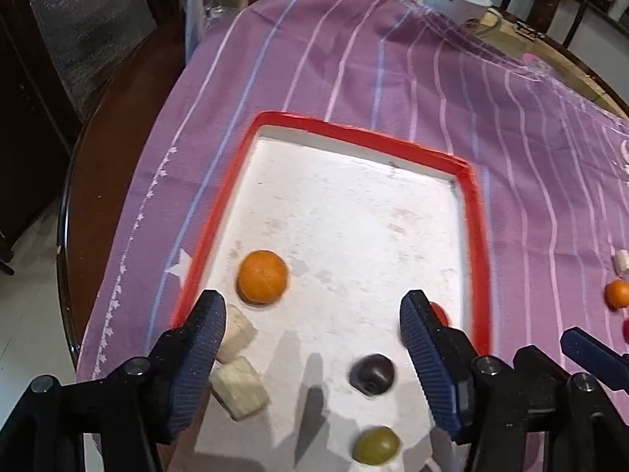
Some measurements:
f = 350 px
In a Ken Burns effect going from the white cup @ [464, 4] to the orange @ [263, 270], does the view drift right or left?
left
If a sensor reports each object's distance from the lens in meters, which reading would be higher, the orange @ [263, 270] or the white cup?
the white cup
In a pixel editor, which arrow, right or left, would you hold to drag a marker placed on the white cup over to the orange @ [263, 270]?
left
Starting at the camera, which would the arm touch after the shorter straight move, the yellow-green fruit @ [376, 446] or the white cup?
the yellow-green fruit
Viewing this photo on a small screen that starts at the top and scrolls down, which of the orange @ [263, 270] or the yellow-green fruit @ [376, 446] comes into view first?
the orange
